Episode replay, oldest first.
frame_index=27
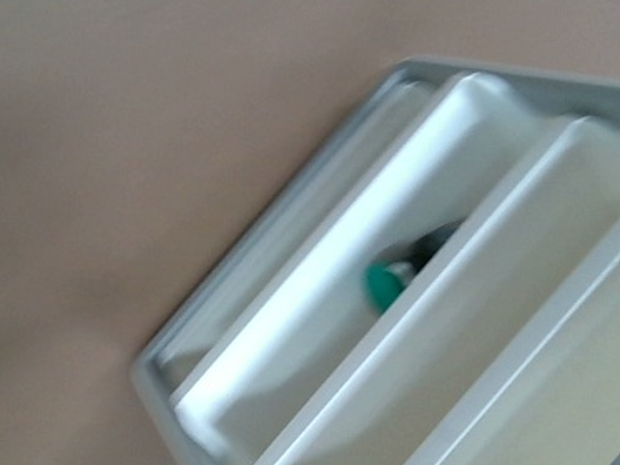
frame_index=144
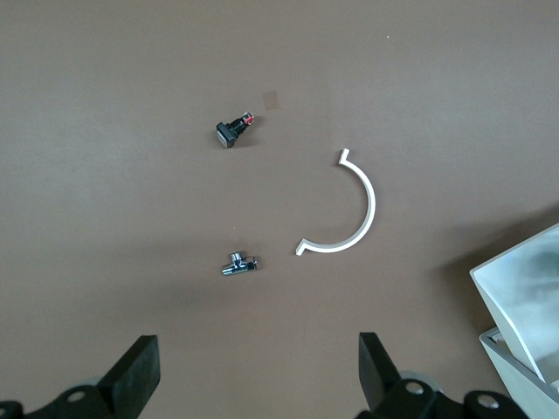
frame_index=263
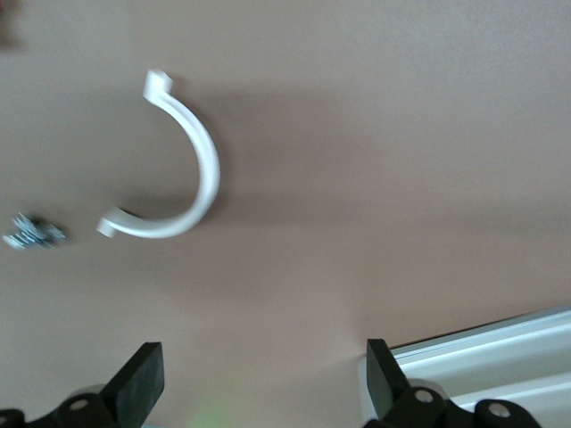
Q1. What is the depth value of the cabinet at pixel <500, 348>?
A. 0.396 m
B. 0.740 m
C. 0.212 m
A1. A.

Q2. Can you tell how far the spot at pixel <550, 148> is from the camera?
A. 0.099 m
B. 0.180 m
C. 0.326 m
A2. C.

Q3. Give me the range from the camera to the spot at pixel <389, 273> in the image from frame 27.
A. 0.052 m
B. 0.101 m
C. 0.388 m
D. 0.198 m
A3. C.

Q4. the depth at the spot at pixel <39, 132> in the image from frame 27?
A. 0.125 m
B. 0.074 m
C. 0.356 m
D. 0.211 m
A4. C.

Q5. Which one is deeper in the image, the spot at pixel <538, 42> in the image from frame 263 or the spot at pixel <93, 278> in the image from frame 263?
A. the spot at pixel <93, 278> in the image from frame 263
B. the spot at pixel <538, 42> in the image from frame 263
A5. A.

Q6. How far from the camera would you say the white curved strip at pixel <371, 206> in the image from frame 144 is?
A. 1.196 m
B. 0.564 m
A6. B.

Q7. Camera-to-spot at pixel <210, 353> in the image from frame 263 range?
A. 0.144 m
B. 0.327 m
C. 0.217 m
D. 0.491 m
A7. D.

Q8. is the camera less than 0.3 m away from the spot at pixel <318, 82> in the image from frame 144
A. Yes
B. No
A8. B.

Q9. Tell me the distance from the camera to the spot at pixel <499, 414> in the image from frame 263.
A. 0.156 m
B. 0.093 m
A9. B.

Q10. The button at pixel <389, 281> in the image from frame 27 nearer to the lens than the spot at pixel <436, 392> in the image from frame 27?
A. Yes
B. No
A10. B.

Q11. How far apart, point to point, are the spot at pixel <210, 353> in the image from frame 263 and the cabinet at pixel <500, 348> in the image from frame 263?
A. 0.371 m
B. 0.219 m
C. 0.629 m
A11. A.

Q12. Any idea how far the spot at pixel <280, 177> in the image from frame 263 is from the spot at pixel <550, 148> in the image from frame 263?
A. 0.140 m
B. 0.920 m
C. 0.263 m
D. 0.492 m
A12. C.

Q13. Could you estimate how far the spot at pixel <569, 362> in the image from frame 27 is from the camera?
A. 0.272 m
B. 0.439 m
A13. A.

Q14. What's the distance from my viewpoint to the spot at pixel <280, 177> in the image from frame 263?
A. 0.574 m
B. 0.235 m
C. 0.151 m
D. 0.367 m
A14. D.

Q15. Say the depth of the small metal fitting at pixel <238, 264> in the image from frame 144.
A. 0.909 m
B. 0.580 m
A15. B.

